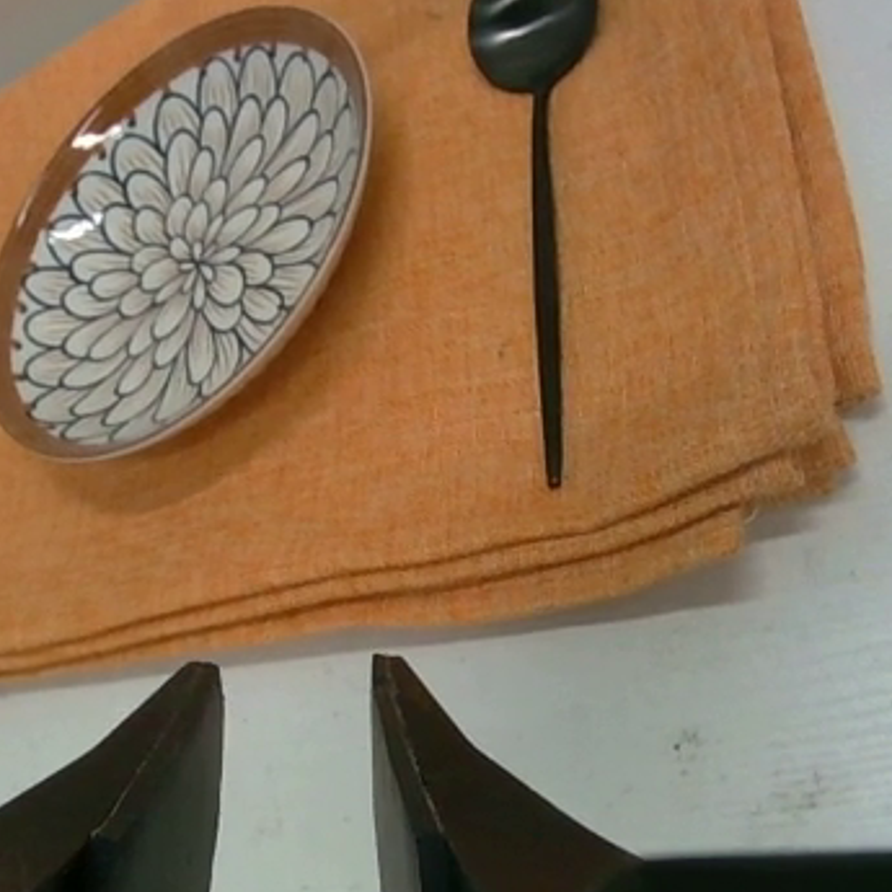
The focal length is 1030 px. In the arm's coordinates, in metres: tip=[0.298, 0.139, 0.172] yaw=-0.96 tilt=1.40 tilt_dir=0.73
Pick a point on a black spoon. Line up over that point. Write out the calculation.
Black spoon: pixel (536, 11)
Spot straight below the gripper: (648, 850)
Error right in the picture ≈ 0.019 m (measured in the arm's xy plane; from this camera angle, the point appears left of the landing spot)
Error up in the picture ≈ 0.271 m
Picture right, in the arm's axes = (cos(yaw), sin(yaw)) = (cos(-0.96), sin(-0.96)) = (0.574, -0.819)
Picture up, in the arm's axes = (-sin(yaw), cos(yaw)) = (0.819, 0.574)
Move = error right × picture right + error up × picture up = 0.019 × (0.574, -0.819) + 0.271 × (0.819, 0.574) = (0.233, 0.140) m
New position = tip + move = (0.298, 0.139) + (0.233, 0.140) = (0.531, 0.279) m
Distance to move = √(0.233² + 0.140²) = 0.272 m
Lined up to begin with (within 0.02 m)? 0.272 ≥ 0.02, so no
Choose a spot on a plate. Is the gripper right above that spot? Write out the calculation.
Plate: pixel (179, 233)
Spot straight below the gripper: (648, 850)
Error right in the picture ≈ -0.152 m
Error up in the picture ≈ 0.274 m
Picture right, in the arm's axes = (cos(yaw), sin(yaw)) = (cos(-0.96), sin(-0.96)) = (0.574, -0.819)
Picture up, in the arm's axes = (-sin(yaw), cos(yaw)) = (0.819, 0.574)
Move = error right × picture right + error up × picture up = -0.152 × (0.574, -0.819) + 0.274 × (0.819, 0.574) = (0.137, 0.282) m
New position = tip + move = (0.298, 0.139) + (0.137, 0.282) = (0.435, 0.421) m
Distance to move = √(0.137² + 0.282²) = 0.314 m
Lined up (within 0.02 m)? 0.314 ≥ 0.02, so no
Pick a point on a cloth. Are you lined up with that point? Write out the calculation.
Cloth: pixel (368, 489)
Spot straight below the gripper: (648, 850)
Error right in the picture ≈ -0.065 m
Error up in the picture ≈ 0.118 m
Picture right, in the arm's axes = (cos(yaw), sin(yaw)) = (cos(-0.96), sin(-0.96)) = (0.574, -0.819)
Picture up, in the arm's axes = (-sin(yaw), cos(yaw)) = (0.819, 0.574)
Move = error right × picture right + error up × picture up = -0.065 × (0.574, -0.819) + 0.118 × (0.819, 0.574) = (0.059, 0.121) m
New position = tip + move = (0.298, 0.139) + (0.059, 0.121) = (0.357, 0.260) m
Distance to move = √(0.059² + 0.121²) = 0.135 m
Lined up (within 0.02 m)? 0.135 ≥ 0.02, so no
